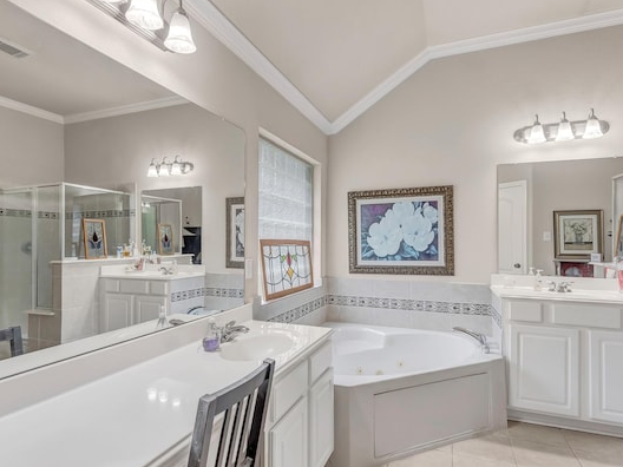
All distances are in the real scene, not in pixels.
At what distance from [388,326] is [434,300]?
49 cm

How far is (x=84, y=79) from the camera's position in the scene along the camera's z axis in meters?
1.32

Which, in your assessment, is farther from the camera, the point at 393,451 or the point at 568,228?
the point at 568,228

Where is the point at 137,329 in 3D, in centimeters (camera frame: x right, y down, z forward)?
(-73, 40, 153)

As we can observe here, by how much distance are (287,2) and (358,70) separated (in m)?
1.11

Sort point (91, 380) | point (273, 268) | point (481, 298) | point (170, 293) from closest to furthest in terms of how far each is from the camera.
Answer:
point (91, 380)
point (170, 293)
point (273, 268)
point (481, 298)

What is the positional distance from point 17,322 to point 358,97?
3149 mm

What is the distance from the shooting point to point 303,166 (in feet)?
11.3

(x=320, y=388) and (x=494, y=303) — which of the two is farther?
(x=494, y=303)

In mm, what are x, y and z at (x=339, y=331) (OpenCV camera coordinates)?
(247, 890, 3337)

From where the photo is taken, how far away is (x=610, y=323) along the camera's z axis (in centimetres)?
253

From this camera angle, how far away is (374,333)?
3.32m

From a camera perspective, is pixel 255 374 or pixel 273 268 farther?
pixel 273 268

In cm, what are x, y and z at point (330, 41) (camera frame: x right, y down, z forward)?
(13, -136, 265)

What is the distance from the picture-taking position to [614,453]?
2391 mm

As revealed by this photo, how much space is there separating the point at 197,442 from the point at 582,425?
9.65ft

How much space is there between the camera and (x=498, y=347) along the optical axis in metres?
2.85

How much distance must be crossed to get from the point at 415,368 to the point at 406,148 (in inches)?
78.4

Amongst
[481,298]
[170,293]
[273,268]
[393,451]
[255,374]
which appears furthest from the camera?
[481,298]

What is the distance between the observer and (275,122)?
2720 mm

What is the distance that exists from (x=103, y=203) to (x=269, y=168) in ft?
5.09

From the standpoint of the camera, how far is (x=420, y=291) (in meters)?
3.42

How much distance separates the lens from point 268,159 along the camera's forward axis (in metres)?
2.81
